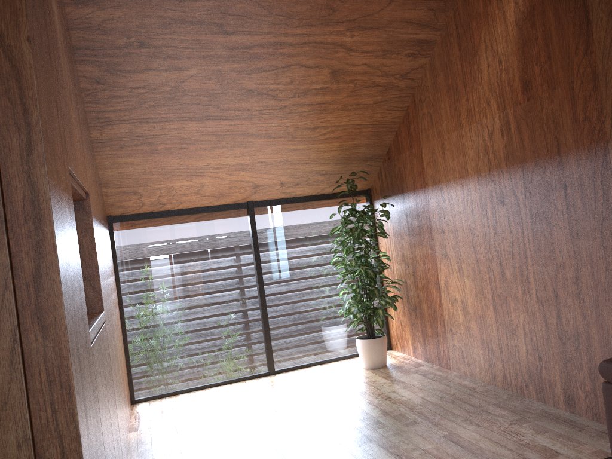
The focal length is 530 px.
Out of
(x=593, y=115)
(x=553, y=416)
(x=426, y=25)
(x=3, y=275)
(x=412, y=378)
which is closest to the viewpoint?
(x=3, y=275)

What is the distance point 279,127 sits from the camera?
4.04 meters

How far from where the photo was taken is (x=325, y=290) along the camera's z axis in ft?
16.2

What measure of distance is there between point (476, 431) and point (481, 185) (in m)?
1.53

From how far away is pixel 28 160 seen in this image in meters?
1.49

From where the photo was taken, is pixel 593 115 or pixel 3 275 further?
pixel 593 115

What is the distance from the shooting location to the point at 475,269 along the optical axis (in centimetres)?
365

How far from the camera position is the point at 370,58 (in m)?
3.71

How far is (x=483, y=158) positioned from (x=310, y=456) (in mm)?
2099

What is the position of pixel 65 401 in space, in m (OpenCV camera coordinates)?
(-0.70, 0.47, 1.49)

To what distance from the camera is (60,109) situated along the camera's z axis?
6.57 ft

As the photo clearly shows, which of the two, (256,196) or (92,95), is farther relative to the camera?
(256,196)

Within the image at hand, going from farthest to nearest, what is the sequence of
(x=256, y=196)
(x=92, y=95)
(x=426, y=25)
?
(x=256, y=196) > (x=426, y=25) > (x=92, y=95)

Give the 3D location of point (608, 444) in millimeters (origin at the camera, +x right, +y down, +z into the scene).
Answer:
(1401, 1009, 2525)

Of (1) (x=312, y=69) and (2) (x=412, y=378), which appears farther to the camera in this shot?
(2) (x=412, y=378)

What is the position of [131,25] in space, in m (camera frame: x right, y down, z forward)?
(-1.04, -1.17, 3.01)

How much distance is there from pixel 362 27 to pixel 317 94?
60cm

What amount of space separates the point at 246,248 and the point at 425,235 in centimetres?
158

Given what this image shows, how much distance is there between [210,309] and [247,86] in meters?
1.98

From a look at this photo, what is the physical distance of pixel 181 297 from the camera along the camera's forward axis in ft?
14.9

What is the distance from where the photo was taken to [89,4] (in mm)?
2836

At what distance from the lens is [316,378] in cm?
440

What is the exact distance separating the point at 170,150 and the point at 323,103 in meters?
1.18
